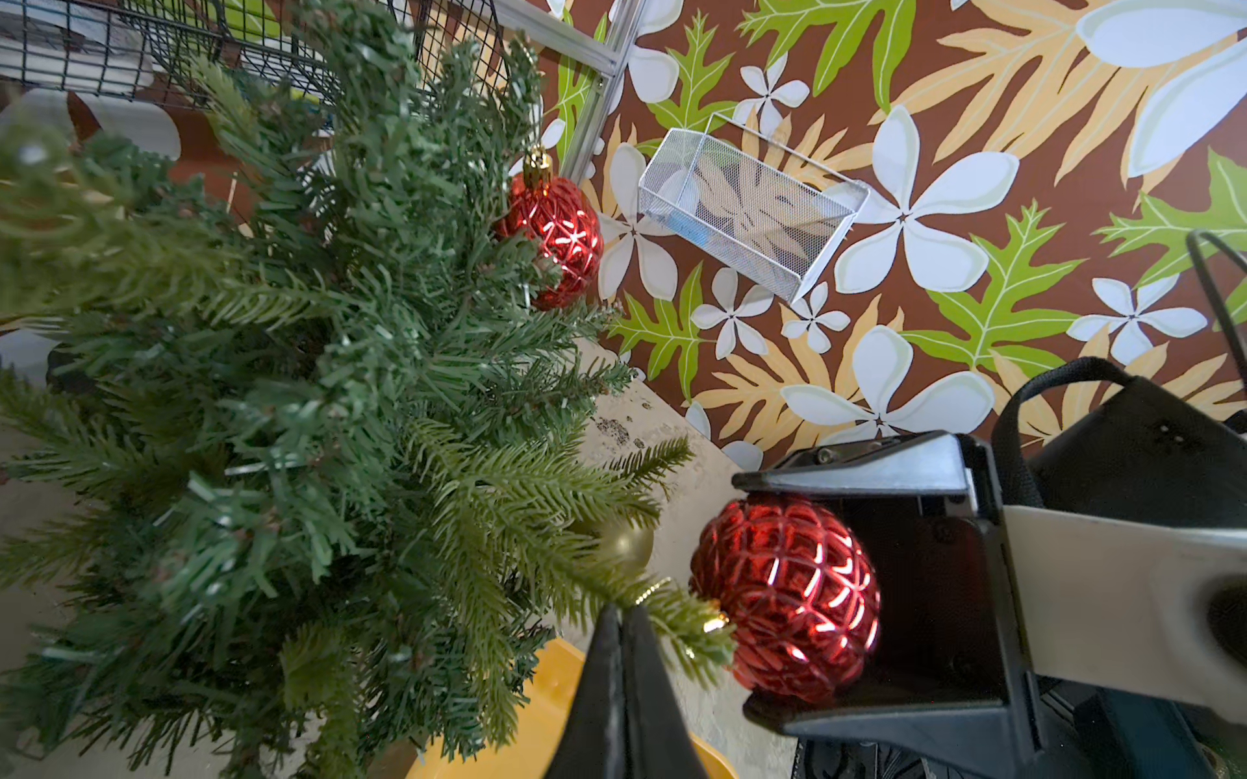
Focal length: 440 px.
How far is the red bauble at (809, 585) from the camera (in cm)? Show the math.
True size ≈ 4.1 cm
Opposite edges: (734, 623), (866, 557)
Size in pixels = √((866 − 734)² + (623 − 557)²) = 148 px
Depth = focal length × true size / size in pixels = 440 × 4.1 / 148 = 12.2 cm
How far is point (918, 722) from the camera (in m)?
0.122
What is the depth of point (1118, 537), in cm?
12.4
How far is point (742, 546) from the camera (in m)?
0.123
